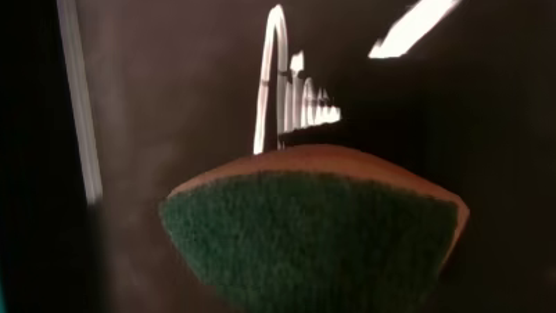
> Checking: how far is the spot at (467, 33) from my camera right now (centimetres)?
It's 12.3 centimetres away.
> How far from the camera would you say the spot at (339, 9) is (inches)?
I'd estimate 5.1 inches.
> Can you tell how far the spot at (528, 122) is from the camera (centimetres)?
12.2 centimetres from the camera.
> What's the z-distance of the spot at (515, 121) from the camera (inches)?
I'd estimate 4.8 inches.
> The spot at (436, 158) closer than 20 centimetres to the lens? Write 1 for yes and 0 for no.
1
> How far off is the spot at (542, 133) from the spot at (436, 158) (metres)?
Estimated: 0.030 metres.
